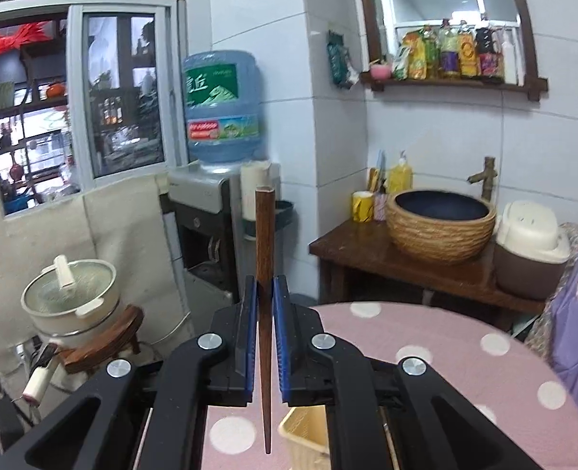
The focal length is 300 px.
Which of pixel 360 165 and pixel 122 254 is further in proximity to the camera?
pixel 360 165

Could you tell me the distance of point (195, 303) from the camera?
1203 millimetres

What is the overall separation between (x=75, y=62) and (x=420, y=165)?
4.452 feet

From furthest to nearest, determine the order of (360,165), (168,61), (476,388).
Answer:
1. (360,165)
2. (168,61)
3. (476,388)

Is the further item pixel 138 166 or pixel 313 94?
pixel 138 166

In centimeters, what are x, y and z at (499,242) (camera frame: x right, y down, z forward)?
(54.1, 3.3, 61.6)

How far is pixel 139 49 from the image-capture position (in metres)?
0.859

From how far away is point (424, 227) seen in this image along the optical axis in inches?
29.79

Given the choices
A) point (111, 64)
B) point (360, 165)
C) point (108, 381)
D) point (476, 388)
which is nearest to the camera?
point (108, 381)

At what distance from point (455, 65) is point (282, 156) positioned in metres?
0.728

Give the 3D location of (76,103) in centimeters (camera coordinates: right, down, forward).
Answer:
(-70.8, -42.8, 72.5)

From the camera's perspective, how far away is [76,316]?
52.5cm

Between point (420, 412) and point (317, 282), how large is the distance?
1.083 m

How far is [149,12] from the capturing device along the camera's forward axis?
31.44 inches

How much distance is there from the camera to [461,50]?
75.0 cm

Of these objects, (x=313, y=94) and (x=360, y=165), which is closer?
(x=313, y=94)

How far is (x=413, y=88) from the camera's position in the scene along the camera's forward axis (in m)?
0.993

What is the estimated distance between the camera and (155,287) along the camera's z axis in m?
1.110

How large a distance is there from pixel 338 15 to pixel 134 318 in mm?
1207

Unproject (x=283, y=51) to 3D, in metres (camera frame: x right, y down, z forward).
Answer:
(-0.007, -0.613, 0.856)

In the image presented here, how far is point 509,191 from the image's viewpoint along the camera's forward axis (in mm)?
892

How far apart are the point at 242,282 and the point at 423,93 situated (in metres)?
1.006

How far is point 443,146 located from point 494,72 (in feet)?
1.244
